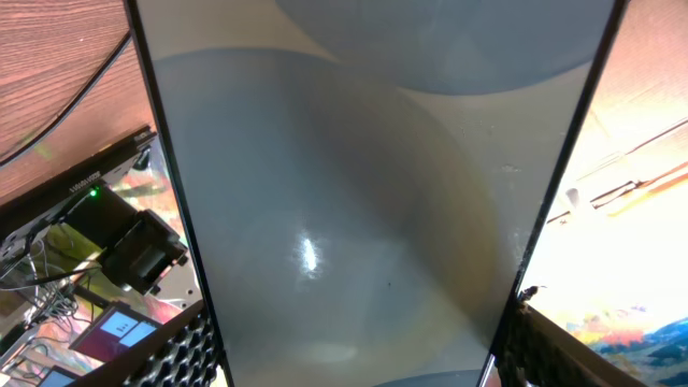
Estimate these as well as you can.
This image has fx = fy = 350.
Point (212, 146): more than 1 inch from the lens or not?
Yes

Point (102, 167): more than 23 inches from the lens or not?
No

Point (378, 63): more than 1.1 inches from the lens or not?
Yes

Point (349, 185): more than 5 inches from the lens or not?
No

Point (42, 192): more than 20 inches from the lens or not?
No

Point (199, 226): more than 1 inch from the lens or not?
Yes

